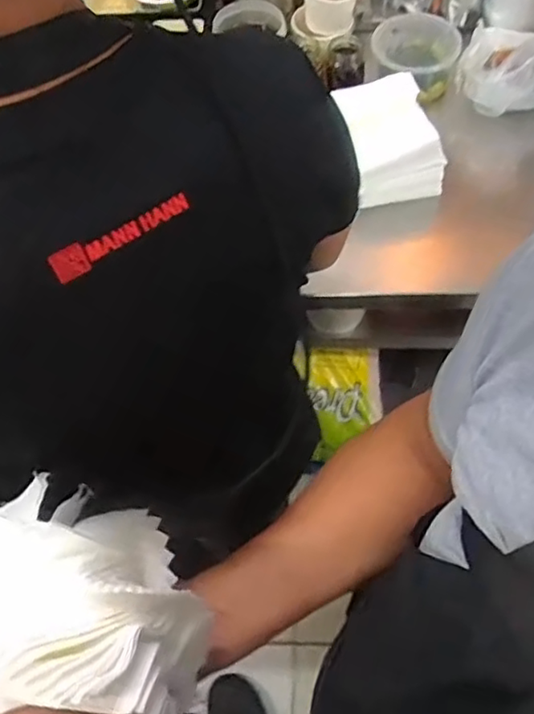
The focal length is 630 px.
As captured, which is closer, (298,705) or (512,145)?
(512,145)

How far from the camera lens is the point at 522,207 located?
3.488 feet

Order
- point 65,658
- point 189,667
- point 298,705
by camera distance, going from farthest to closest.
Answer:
point 298,705 > point 189,667 > point 65,658

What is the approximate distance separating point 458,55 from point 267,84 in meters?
0.659

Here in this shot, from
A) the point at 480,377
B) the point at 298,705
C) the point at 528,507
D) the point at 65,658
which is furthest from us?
the point at 298,705

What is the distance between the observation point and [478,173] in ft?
3.368

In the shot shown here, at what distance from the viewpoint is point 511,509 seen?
0.904ft

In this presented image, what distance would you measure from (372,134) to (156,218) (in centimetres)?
65.4

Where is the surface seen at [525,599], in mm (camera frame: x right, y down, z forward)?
(104, 96, 261)

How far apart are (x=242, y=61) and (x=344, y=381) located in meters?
0.979

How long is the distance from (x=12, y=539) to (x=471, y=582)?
286 millimetres

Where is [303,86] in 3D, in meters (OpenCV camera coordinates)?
(0.030, -0.217, 0.481)

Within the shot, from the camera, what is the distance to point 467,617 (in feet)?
0.976

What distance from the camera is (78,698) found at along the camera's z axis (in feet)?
1.298

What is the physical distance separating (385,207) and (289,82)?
489 mm

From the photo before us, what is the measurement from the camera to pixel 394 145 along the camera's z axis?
95.5cm

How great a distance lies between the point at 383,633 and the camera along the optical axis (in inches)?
16.22

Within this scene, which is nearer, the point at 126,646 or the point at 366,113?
the point at 126,646

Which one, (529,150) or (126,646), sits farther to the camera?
(529,150)

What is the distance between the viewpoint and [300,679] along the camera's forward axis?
4.700 feet

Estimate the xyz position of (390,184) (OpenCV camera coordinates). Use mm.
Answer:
(182, -253, 889)

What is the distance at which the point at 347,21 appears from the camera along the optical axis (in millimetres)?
989

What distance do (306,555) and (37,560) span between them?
19.9 centimetres
